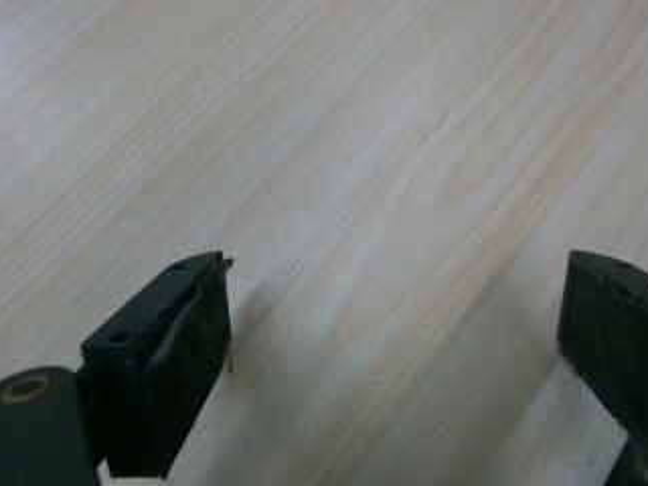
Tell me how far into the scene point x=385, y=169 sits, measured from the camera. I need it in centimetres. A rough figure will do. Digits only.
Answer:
12
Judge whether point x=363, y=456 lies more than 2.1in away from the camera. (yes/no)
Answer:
Yes
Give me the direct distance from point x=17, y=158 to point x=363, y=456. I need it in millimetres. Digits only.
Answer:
126
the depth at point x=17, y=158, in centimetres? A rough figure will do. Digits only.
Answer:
13
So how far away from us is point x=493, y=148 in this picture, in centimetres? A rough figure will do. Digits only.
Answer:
12
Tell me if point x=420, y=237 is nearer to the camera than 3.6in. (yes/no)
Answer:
No
